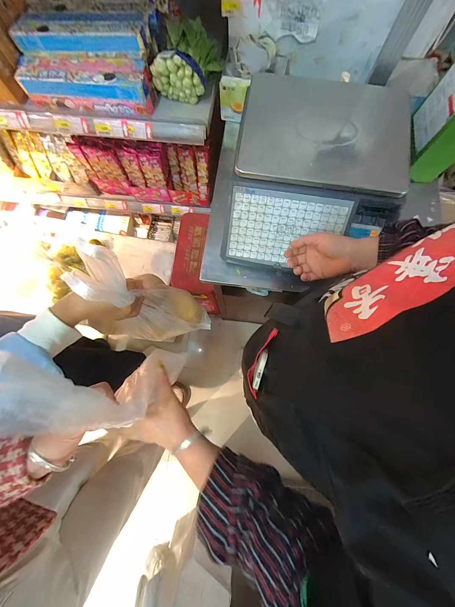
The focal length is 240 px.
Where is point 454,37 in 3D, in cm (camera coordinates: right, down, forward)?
(61.9, -72.6, 65.2)

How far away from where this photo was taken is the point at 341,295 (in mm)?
237

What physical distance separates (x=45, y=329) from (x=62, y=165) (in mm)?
887

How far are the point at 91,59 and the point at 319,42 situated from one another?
0.562 meters

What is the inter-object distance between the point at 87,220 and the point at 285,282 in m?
1.175

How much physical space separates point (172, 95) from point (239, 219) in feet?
1.284

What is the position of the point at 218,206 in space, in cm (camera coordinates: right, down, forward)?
(-2.3, -25.6, 63.2)

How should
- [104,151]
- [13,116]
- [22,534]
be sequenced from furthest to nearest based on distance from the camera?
[104,151], [13,116], [22,534]

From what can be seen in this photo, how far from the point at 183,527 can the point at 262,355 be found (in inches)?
18.39

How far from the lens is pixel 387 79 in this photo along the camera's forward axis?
583 mm

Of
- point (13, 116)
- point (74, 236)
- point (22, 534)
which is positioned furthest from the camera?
point (74, 236)

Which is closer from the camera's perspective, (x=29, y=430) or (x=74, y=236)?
(x=29, y=430)

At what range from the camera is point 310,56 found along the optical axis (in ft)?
2.041

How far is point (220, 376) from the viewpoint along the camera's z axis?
1193 mm

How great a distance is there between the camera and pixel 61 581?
0.405 meters

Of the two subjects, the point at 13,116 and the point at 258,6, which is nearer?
the point at 258,6

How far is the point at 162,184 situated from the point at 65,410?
2.714 ft

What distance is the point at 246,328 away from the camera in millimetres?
1247

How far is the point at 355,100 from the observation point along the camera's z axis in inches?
19.95

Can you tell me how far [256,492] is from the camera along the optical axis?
29.7 cm

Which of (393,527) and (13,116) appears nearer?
(393,527)

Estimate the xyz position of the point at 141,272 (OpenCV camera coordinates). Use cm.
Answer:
(-35.9, -12.8, 99.4)

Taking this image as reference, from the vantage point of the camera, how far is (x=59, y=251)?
0.963 m
